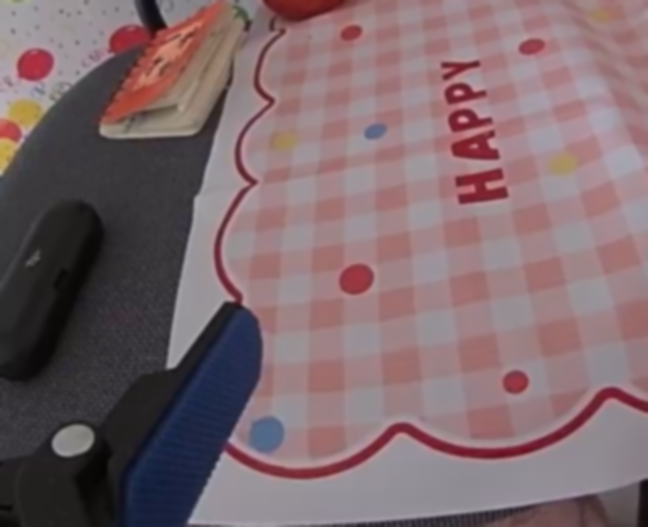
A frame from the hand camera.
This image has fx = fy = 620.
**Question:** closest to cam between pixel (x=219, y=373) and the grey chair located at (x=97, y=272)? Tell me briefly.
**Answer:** Pixel (x=219, y=373) sits closer.

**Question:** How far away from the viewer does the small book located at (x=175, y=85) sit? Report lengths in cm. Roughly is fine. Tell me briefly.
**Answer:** Its depth is about 36 centimeters.

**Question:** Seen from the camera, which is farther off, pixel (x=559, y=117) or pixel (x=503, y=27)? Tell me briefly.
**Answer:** My answer is pixel (x=503, y=27).

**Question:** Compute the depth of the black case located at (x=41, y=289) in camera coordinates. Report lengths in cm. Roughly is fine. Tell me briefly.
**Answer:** Depth: 29 centimeters.

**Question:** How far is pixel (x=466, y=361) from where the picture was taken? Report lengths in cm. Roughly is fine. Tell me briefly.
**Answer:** 23 centimeters or so.

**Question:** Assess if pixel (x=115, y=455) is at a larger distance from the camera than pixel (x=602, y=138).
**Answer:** No.

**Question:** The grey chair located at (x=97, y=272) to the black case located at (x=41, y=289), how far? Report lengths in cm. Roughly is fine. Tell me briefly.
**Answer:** roughly 4 centimeters

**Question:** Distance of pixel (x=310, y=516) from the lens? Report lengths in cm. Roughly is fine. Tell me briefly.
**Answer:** The camera is 22 centimeters from pixel (x=310, y=516).

